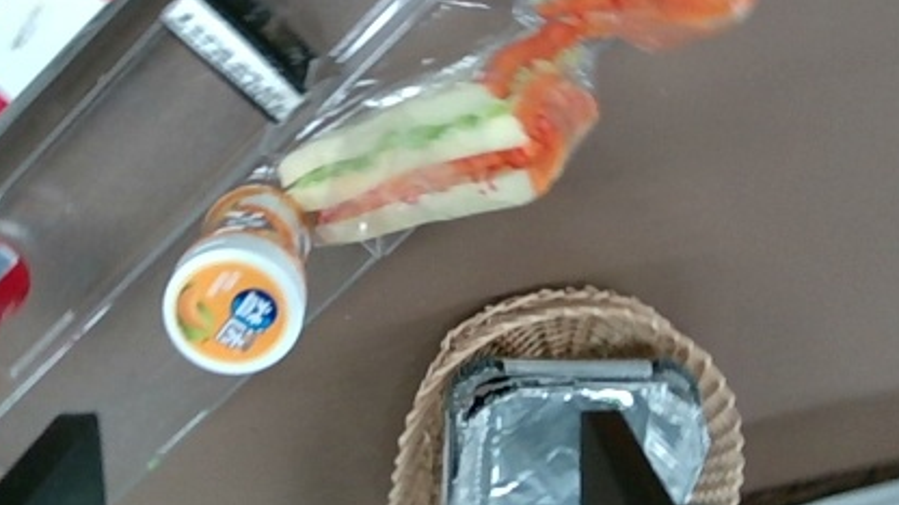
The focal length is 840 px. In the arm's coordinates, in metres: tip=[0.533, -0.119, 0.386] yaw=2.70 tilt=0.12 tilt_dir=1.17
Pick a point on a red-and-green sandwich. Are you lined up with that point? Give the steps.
Red-and-green sandwich: at (424, 156)
Going straight down, the gripper lands at: (375, 155)
Gap right in the picture ≈ 0.019 m
Gap up in the picture ≈ 0.005 m
Picture right, in the arm's axes = (cos(yaw), sin(yaw)) = (cos(2.70), sin(2.70)) = (-0.904, 0.427)
Picture up, in the arm's axes = (-sin(yaw), cos(yaw)) = (-0.427, -0.904)
Move = gap right · picture right + gap up · picture up = 0.019 · (-0.904, 0.427) + 0.005 · (-0.427, -0.904) = (-0.019, 0.004) m
Goal = tip + move = (0.533, -0.119) + (-0.019, 0.004) = (0.514, -0.115) m
Length of the move = √((-0.019)² + 0.004²) = 0.019 m
Lined up (within 0.02 m)? 0.019 < 0.02, so yes
